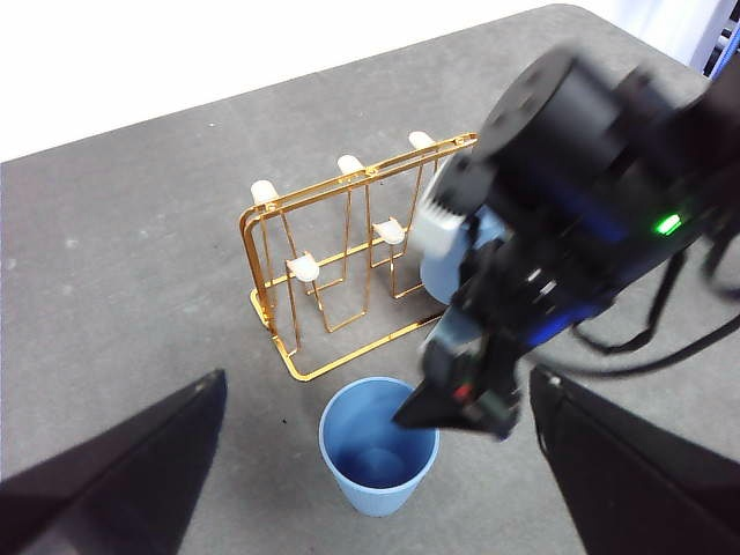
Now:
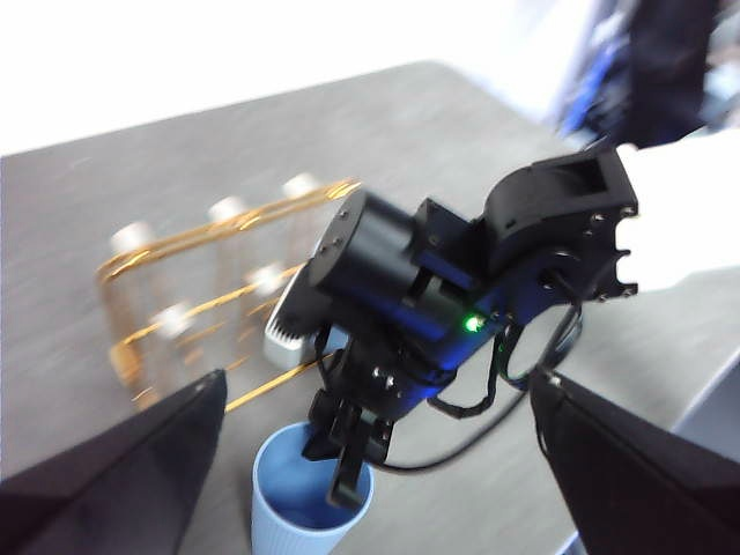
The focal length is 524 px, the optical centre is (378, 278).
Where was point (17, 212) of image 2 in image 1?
[162, 170]
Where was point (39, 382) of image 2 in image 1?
[186, 323]
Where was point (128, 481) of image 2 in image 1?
on the gripper
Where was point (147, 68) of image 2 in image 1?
[274, 29]
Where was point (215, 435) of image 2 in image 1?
on the gripper
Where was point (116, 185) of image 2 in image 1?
[247, 145]
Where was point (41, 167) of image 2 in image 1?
[180, 129]
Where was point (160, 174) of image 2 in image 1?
[286, 133]
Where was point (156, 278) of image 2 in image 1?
[285, 231]
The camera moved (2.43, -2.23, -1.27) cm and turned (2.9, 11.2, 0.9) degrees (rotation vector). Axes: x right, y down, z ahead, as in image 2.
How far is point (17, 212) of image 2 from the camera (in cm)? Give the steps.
Same point in image 1: (162, 170)
Lens distortion: small
With the camera's turn undone = (162, 170) rotated by (-2.9, -11.2, -0.9) degrees = (31, 192)
Disparity in y = 192 - 212 = -20 px
Pixels from centre = 192 - 278 = -86 px
Depth = (focal length * move down - pixels from centre * move ahead) / disparity = (524 * (-2.23) - (-86) * (-1.27)) / (-20) = (-1168.52 - 109.22) / (-20) = -1277.74 / (-20) = 63.9 cm
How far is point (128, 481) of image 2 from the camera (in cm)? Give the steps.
Same point in image 1: it moves with the camera, so can't triangulate
Depth: about 8.9 cm
